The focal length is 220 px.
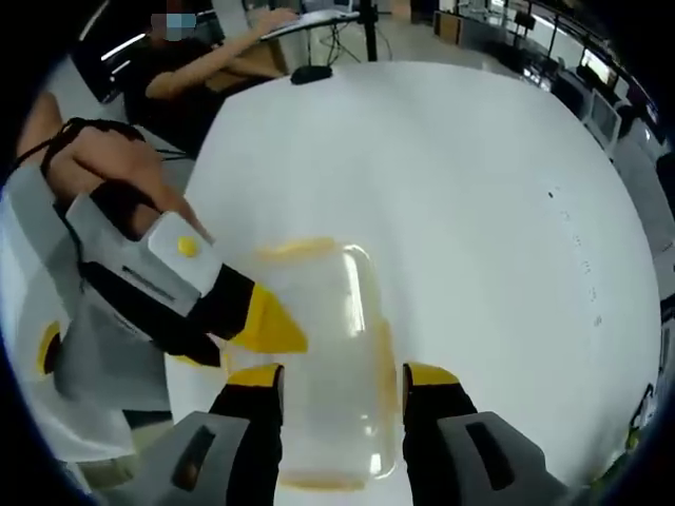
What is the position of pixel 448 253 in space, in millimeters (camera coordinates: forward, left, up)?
(213, -112, 6)

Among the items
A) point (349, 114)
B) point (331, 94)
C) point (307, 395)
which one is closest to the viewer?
point (307, 395)

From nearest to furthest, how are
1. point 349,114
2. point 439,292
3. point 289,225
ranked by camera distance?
point 439,292 → point 289,225 → point 349,114

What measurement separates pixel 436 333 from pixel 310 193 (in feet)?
0.68

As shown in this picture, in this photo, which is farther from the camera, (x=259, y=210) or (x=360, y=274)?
(x=259, y=210)

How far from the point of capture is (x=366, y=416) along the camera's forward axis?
6.58 inches

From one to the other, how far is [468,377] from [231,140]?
498 mm

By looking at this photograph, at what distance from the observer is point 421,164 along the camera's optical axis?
25.9 centimetres

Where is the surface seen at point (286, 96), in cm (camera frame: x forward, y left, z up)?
(37.6, 11.8, 35.1)

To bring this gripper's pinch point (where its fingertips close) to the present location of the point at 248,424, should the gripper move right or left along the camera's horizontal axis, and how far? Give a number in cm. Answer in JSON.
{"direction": "left", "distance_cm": 4.0}

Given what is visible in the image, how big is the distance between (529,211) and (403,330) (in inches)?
9.42

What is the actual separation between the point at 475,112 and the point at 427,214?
29.1cm

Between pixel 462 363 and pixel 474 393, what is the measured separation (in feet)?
0.12

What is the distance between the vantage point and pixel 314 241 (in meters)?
0.24

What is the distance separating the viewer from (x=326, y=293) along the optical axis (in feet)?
0.70

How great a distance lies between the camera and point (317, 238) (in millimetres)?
237

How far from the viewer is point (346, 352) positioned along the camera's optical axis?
19.2cm

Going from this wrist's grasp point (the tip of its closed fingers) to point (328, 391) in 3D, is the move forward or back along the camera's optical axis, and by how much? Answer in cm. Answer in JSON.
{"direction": "forward", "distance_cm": 5.2}

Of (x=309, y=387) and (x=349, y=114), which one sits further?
(x=349, y=114)

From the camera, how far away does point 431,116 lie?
0.30m

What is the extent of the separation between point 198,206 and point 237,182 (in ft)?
0.24

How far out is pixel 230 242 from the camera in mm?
250

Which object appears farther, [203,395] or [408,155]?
[408,155]

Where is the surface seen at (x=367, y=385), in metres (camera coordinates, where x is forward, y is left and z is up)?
(0.179, -0.024, -0.114)

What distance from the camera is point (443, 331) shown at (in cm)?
18.7

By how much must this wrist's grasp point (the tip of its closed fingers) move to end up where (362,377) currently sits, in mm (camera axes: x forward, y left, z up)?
(54, -8, -52)

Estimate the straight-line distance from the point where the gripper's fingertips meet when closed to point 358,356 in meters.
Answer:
0.07
